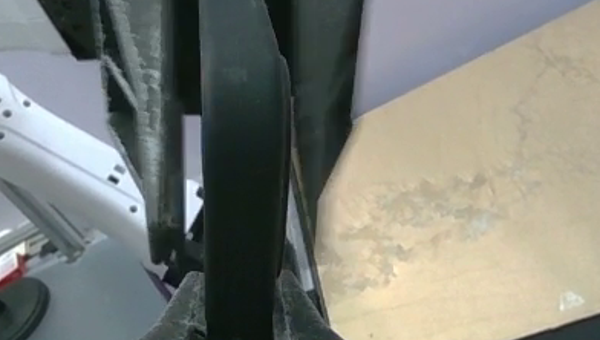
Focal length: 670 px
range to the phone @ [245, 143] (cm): 10
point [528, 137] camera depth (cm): 63
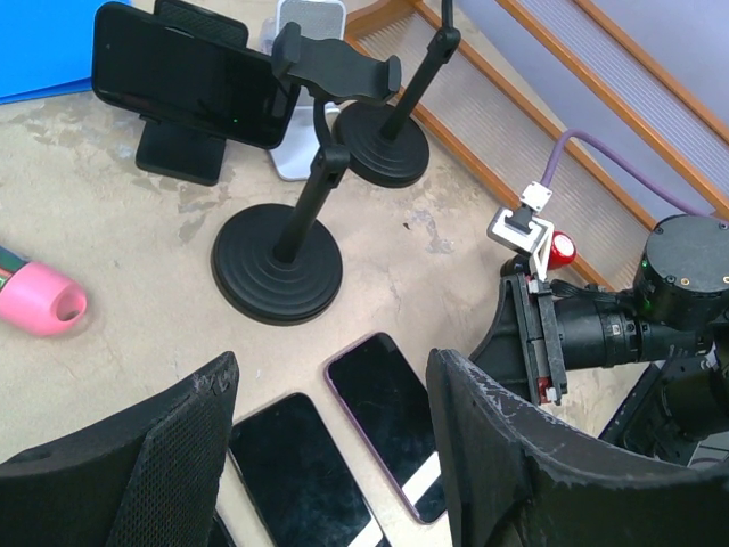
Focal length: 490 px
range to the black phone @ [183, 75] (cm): 37
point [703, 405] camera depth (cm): 47
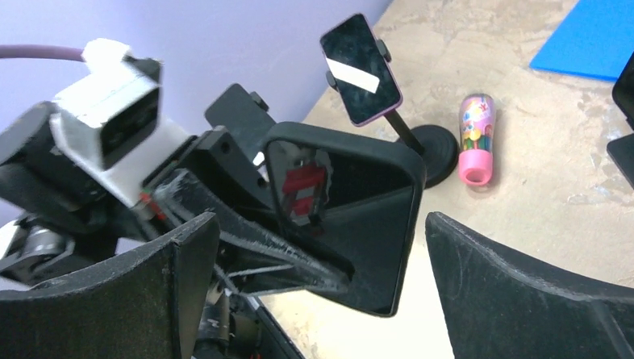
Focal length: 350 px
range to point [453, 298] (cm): 12
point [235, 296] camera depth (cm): 62
